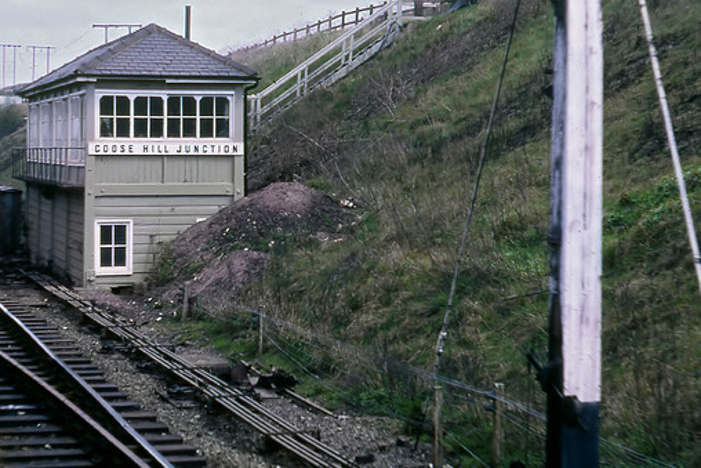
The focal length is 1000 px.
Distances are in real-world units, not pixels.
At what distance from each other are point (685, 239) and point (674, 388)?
12.2ft

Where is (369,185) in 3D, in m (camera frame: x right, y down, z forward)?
(0.40, -1.05, 21.69)

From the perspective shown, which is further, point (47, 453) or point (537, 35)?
point (537, 35)

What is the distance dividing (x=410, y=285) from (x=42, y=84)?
1482 centimetres

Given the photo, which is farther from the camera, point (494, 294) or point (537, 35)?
point (537, 35)

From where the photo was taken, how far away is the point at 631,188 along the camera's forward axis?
14853 mm

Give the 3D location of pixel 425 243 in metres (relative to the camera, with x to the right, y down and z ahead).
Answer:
(1.21, 0.16, 16.31)

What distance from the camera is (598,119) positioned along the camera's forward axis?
7.66m

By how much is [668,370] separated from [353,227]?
1037 cm

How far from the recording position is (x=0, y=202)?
27.9 metres

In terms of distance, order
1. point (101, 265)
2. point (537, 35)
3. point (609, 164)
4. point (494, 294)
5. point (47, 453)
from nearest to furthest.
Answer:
1. point (47, 453)
2. point (494, 294)
3. point (609, 164)
4. point (101, 265)
5. point (537, 35)

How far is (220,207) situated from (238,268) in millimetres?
3816

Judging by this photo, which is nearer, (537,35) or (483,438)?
(483,438)

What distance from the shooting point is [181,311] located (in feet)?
59.3

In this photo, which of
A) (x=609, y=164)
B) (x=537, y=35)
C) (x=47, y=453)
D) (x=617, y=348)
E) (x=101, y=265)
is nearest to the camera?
(x=47, y=453)

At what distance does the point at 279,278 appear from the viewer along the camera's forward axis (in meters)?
17.7

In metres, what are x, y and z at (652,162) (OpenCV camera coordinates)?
(4.61, -1.10, 15.56)

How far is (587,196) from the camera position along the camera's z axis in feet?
25.1

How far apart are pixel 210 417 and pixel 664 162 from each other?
8218 mm

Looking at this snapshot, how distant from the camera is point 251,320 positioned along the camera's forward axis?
1565 cm

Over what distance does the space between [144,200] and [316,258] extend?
217 inches

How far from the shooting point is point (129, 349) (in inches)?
579

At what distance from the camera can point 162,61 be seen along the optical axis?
73.0 feet
